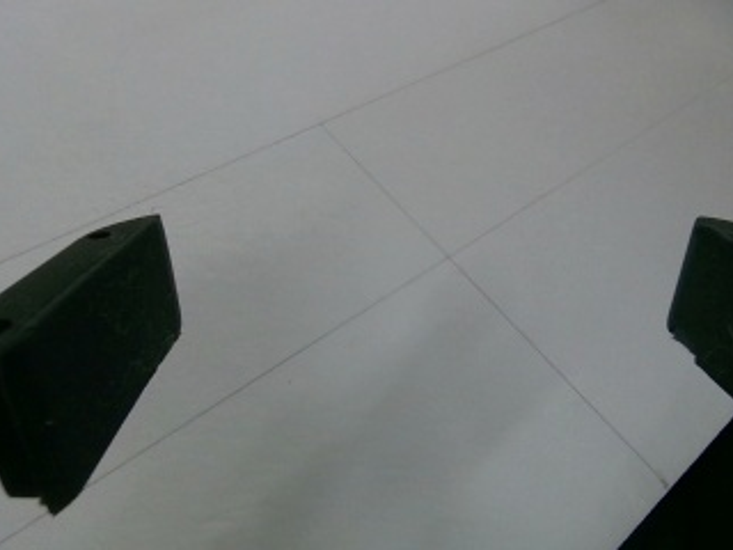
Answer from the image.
**Question:** Could you estimate how far the spot at [172, 97] is from the camera? Measure in metres.
**Answer:** Roughly 0.241 metres.

**Question:** How much farther off is the spot at [557, 136] than the spot at [3, 516]? Measure in metres.
**Answer:** Around 0.095 metres deeper.

**Question:** does the camera sit more than 0.1 metres from the spot at [62, 106]
**Answer:** Yes.

